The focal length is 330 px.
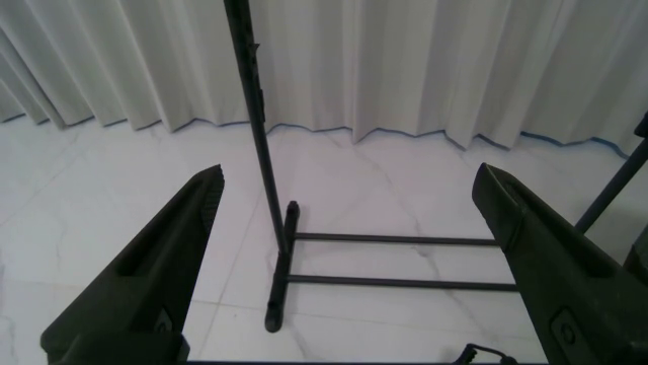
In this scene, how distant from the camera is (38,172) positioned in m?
1.245

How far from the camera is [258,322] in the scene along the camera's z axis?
813mm

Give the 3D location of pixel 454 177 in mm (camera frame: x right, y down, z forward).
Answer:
(465, -20, 1176)

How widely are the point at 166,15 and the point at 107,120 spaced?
1.924 ft

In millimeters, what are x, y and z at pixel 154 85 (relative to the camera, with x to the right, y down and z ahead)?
(-666, -383, 1272)

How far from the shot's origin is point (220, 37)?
116.2 cm

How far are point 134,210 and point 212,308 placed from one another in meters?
0.491

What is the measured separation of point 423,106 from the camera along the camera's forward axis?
49.29 inches

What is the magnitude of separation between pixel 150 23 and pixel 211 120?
1.366ft

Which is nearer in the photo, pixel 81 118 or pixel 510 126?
pixel 510 126

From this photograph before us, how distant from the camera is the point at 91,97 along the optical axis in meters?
1.364

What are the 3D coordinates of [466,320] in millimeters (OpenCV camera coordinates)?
(349, 339, 805)

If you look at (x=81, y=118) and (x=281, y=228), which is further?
(x=81, y=118)

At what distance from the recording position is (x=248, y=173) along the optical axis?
1.218 m

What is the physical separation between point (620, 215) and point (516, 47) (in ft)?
2.060

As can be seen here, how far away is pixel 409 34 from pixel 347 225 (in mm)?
678

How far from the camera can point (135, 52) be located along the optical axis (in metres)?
1.238

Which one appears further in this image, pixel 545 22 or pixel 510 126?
pixel 510 126

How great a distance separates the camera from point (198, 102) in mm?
1389

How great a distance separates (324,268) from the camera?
92.3 cm

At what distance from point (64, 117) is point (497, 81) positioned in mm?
1778

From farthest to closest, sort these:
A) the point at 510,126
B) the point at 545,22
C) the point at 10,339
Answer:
the point at 510,126, the point at 545,22, the point at 10,339

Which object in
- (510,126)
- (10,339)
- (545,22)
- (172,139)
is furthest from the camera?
(172,139)
